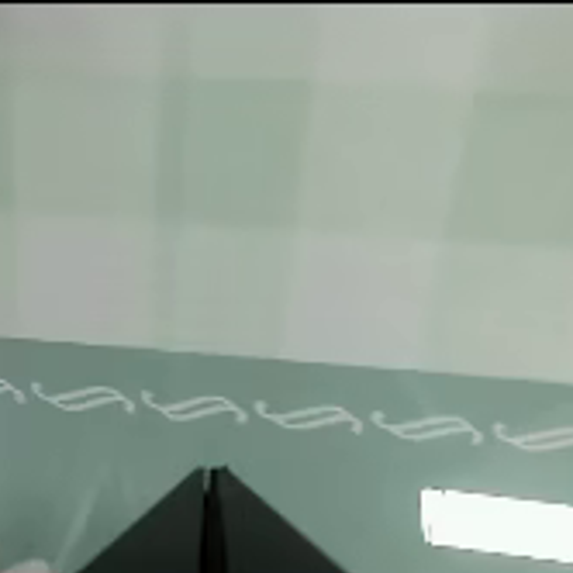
Prompt: Could you check which is nearer to the camera, the surface at (243, 443) or the surface at (343, 53)? Return JSON.
Response: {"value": "surface at (343, 53)"}

Prompt: How far back from the lens is the surface at (274, 388) (centimeters)? Return JSON.
Response: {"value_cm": 25.2}

Prompt: Determine the distance from the surface at (281, 398) to the surface at (239, 346). Measure in centimeters. Return JSON.
Response: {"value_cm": 2.3}

Prompt: Range to the surface at (239, 346) (centimeters)? Return JSON.
Response: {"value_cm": 24.7}

Prompt: the surface at (305, 360) further than 30 centimeters from cam
Return JSON.
Response: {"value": false}

